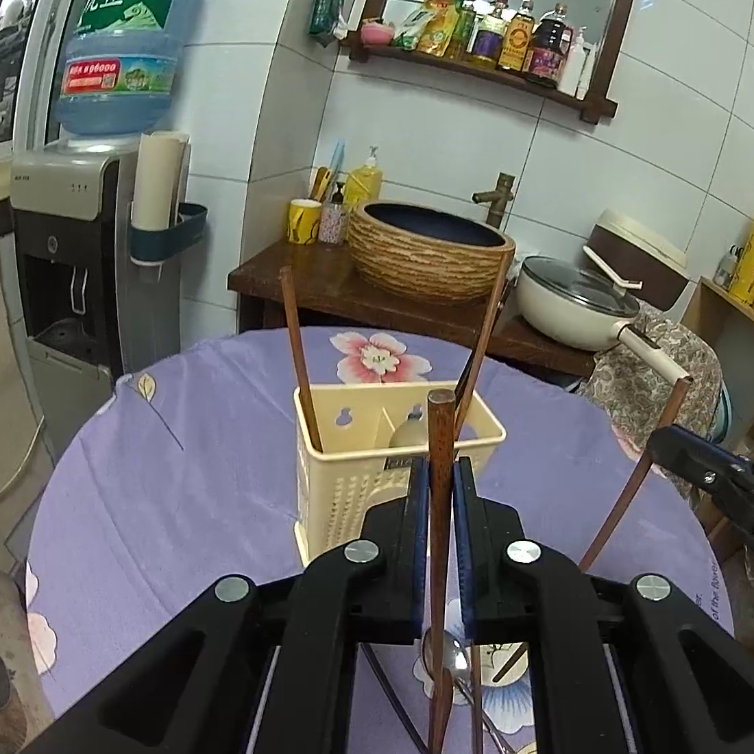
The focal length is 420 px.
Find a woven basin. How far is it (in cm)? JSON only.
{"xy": [424, 253], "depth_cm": 78.4}
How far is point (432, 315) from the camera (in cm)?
83.6
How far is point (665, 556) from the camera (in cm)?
40.2
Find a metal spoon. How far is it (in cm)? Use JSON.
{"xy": [455, 655], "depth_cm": 26.9}
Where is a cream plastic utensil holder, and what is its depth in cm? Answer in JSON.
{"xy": [344, 479], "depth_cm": 25.5}
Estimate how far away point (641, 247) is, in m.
0.943
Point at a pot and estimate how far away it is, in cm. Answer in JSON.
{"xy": [565, 302], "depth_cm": 79.1}
